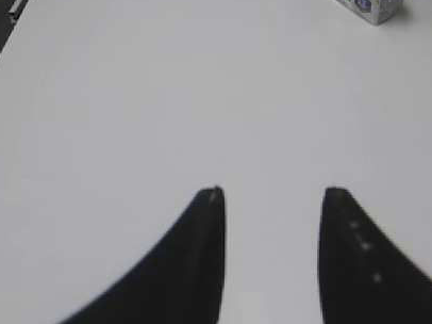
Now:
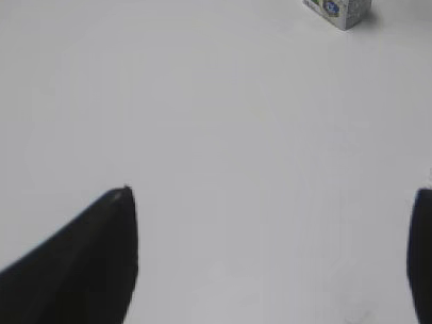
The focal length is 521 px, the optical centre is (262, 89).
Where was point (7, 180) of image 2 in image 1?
[47, 175]
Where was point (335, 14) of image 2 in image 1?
[367, 9]
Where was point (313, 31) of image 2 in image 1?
[345, 27]
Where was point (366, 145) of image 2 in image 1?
[401, 141]
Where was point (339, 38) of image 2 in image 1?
[372, 34]
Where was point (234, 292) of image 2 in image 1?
[270, 288]
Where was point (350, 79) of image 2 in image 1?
[383, 75]
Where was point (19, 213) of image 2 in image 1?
[59, 208]
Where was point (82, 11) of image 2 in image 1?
[116, 9]
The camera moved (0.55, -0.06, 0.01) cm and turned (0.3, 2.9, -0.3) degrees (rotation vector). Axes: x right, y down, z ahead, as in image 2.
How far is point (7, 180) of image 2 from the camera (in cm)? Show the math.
Match in image 1: (47, 175)
Lens distortion: small
Without the rotation = (47, 175) rotated by (-0.3, -2.9, 0.3) degrees = (15, 179)
Disparity in x = 15 - 7 = 8 px, too small to triangulate
Estimated depth ≈ 40.9 cm
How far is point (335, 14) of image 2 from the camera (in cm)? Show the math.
Match in image 1: (367, 9)
Lens distortion: small
Without the rotation = (367, 9) rotated by (-0.3, -2.9, 0.3) degrees = (340, 13)
Disparity in x = 340 - 335 = 5 px, too small to triangulate
Estimated depth ≈ 51.5 cm
